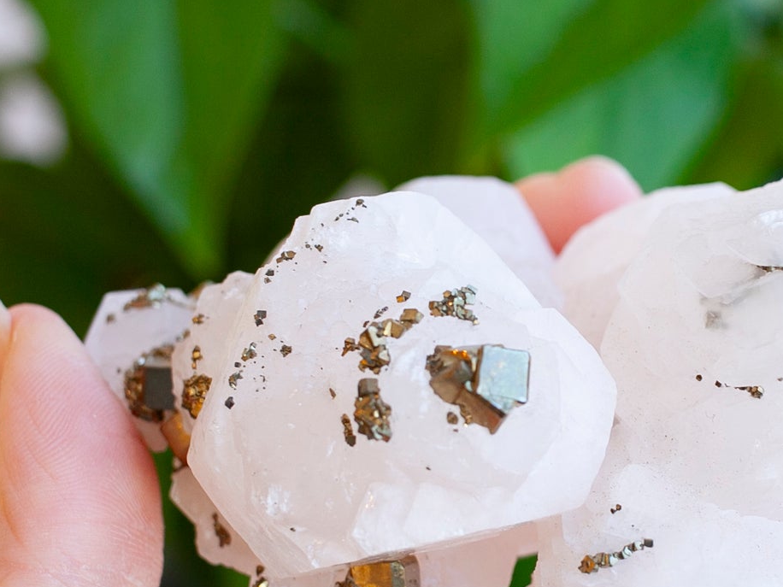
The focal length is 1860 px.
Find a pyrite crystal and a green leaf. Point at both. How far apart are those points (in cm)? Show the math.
Pyrite crystal: pixel (480, 381), depth ≈ 21.9 cm
Green leaf: pixel (161, 12), depth ≈ 33.2 cm
Offset in the image plane ≈ 9.1 cm
Depth offset = 33.2 - 21.9 = 11.3 cm
Straight-line distance = √(offset in the image plane² + depth offset²) = √(9.1² + 11.3²) = 14.5 cm
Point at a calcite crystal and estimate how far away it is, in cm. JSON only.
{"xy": [585, 437], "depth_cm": 22.6}
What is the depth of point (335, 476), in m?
0.223
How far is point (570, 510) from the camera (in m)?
0.231
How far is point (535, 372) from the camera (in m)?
0.223
